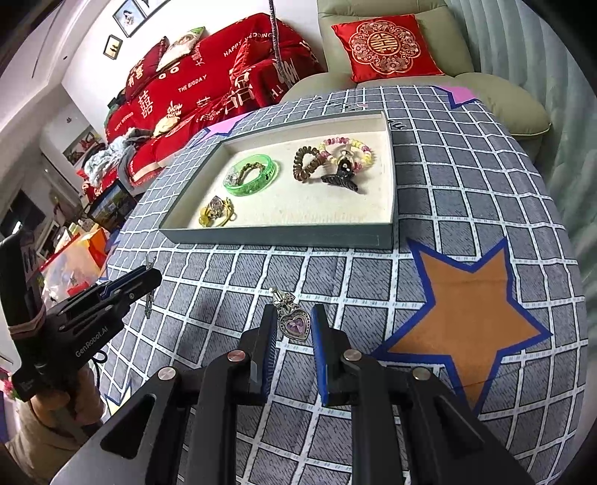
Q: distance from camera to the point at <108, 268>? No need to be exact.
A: I'd say 36 cm.
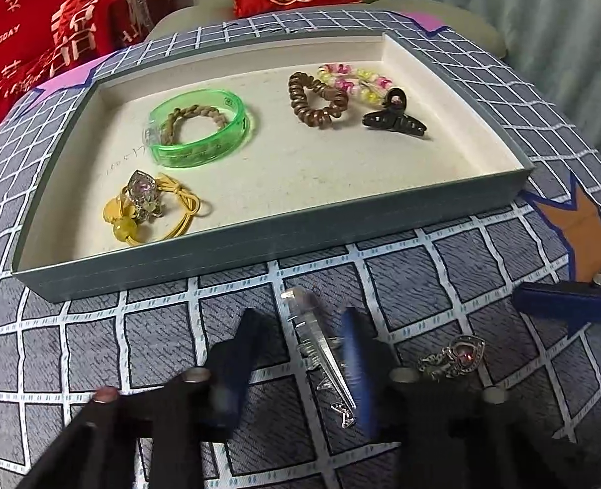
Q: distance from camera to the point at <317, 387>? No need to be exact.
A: I'd say 11 cm.
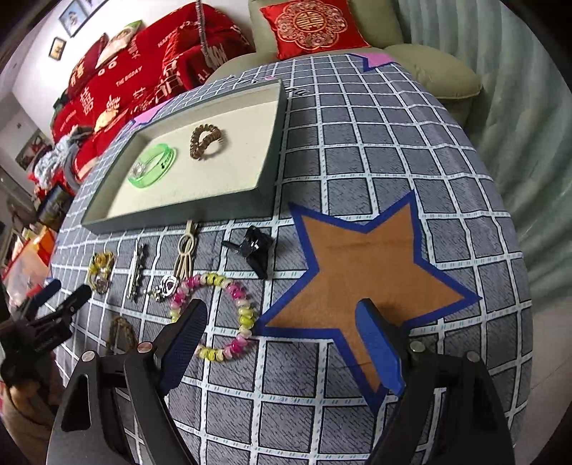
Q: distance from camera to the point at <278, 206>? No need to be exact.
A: I'd say 18 cm.
